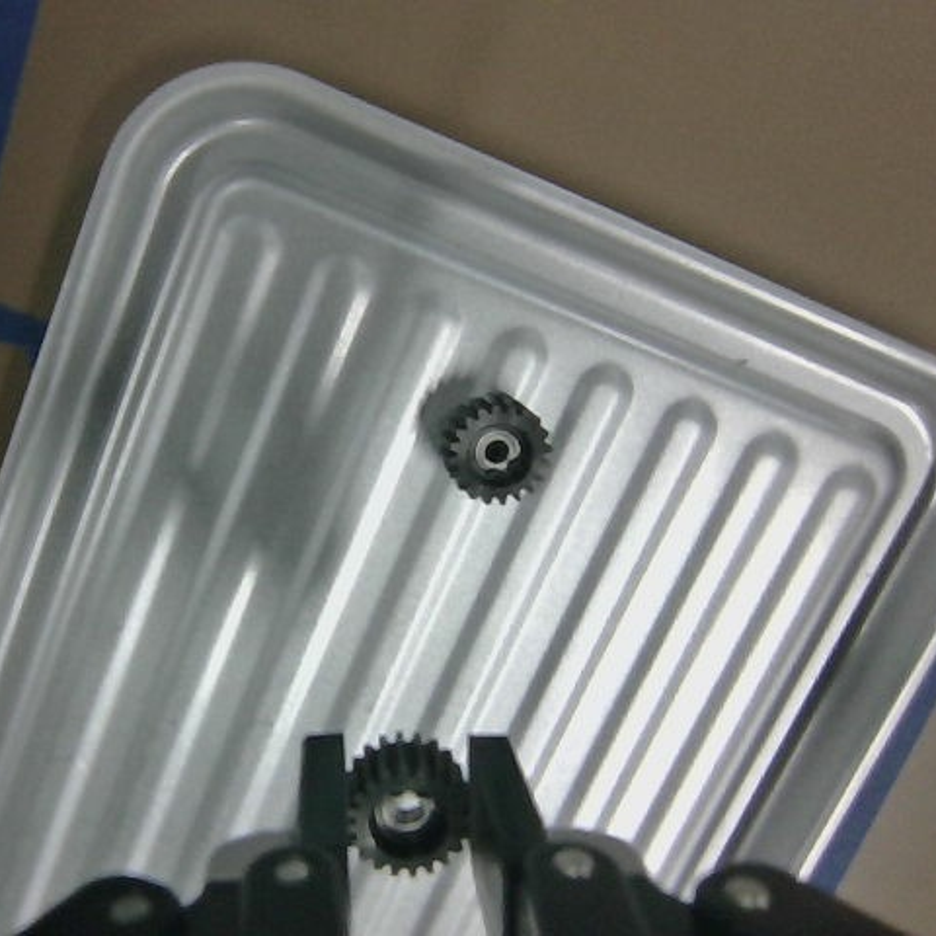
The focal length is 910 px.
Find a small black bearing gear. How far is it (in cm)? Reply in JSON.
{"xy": [406, 784], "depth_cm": 15.2}
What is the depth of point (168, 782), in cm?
20.9
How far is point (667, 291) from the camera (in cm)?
18.6
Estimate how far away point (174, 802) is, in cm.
21.1
